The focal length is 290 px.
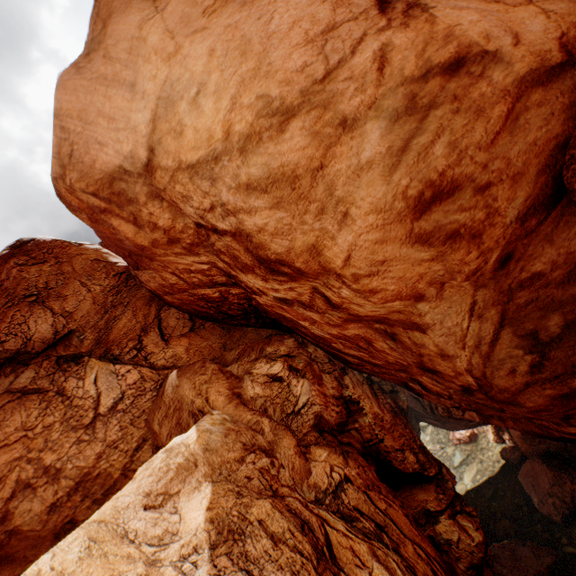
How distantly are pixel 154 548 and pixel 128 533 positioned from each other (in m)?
0.78

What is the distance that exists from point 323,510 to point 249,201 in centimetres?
908

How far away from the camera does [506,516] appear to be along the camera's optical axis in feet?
72.6

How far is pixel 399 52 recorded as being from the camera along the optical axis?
6410 mm

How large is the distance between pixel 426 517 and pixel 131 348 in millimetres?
15664

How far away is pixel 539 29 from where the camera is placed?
635 centimetres

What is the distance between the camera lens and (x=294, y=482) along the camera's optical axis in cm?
909

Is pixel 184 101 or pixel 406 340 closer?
pixel 184 101

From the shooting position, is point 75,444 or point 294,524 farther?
point 75,444

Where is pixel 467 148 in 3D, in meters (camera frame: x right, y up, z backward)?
(3.88, 3.00, -6.22)

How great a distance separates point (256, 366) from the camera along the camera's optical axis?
1358 cm

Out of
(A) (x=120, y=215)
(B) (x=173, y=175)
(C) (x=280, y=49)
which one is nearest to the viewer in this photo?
(C) (x=280, y=49)

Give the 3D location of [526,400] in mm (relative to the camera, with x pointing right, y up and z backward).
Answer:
(7103, -3344, -8594)

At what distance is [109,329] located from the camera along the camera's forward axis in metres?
16.5

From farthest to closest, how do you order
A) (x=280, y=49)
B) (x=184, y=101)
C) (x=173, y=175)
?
1. (x=173, y=175)
2. (x=184, y=101)
3. (x=280, y=49)

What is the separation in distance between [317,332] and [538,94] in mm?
9211

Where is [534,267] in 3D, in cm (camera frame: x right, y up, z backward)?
(611, 50, -714)

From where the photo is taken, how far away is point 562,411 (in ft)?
28.6

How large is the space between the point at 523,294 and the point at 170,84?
10598mm

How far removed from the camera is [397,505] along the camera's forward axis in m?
9.48

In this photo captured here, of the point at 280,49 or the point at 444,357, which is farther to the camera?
the point at 444,357

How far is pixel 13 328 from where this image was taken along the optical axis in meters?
16.1

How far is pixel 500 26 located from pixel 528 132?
243 cm
